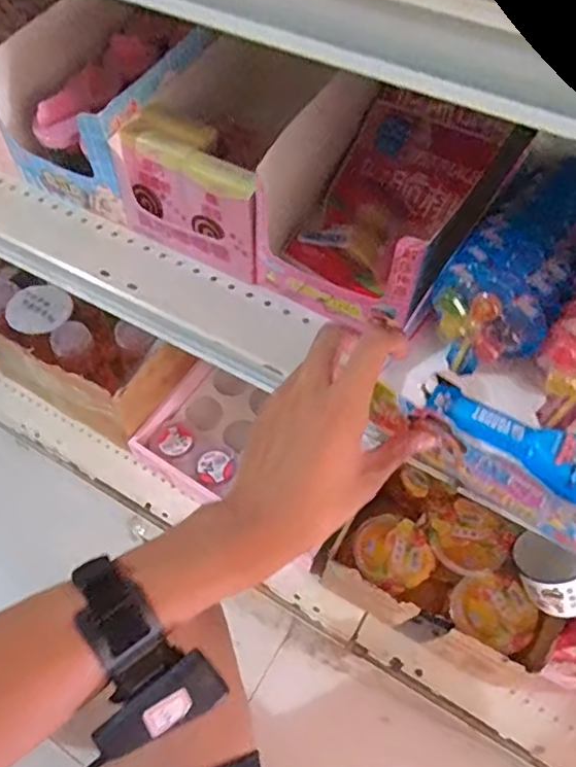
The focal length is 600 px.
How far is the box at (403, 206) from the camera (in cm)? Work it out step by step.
Endpoints: (437, 99), (300, 304)
True size ≈ 19.4 cm
Size in pixels = √((437 - 300)² + (304 - 99)²) = 247 px
Depth = focal length × true size / size in pixels = 600 × 19.4 / 247 = 47.1 cm
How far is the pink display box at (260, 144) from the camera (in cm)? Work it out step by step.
Endpoints: (283, 52), (178, 252)
True size ≈ 19.2 cm
Size in pixels = √((283 - 178)² + (252 - 52)²) = 226 px
Depth = focal length × true size / size in pixels = 600 × 19.2 / 226 = 51.0 cm
